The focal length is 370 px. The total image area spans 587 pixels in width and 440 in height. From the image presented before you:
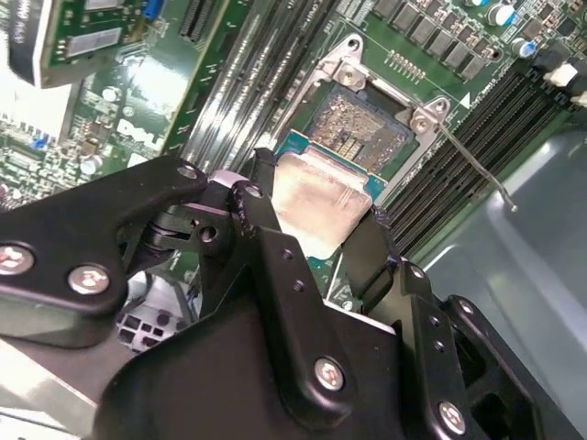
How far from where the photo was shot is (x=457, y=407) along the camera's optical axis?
0.229 ft

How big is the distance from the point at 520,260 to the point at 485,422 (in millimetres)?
120

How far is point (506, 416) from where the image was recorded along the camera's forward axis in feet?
0.28

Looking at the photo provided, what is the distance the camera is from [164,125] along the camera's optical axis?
19.6cm

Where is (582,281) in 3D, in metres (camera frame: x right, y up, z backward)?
(0.124, -0.027, -0.153)

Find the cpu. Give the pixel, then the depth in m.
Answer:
(312, 196), 0.143 m

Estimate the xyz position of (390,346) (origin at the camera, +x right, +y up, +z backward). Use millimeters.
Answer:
(24, -31, -87)

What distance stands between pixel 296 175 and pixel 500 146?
0.423ft

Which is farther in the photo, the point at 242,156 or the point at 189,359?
the point at 242,156

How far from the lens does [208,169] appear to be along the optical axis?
207 mm

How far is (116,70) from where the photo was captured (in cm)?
18.0

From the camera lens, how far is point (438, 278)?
227 millimetres

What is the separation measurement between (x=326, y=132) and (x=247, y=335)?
0.462 ft

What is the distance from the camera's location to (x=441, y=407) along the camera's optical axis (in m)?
0.07

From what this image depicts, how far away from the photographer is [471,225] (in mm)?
222

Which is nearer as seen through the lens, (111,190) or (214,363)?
(214,363)

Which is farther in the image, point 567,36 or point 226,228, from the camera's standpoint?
point 567,36

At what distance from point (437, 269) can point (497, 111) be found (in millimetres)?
100
